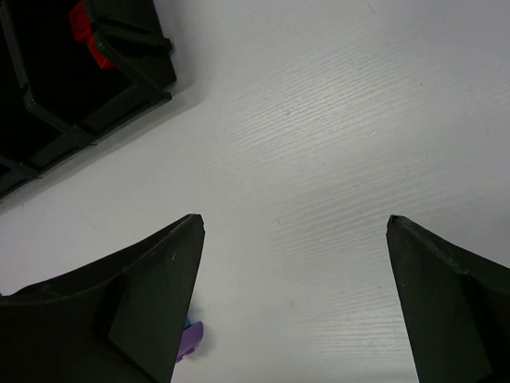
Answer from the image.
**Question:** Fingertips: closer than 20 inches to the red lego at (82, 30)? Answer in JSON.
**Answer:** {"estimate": true}

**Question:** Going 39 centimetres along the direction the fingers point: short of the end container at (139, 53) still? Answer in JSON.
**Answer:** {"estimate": false}

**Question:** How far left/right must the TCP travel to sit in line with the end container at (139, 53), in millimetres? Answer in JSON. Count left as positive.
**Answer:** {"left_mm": 133}

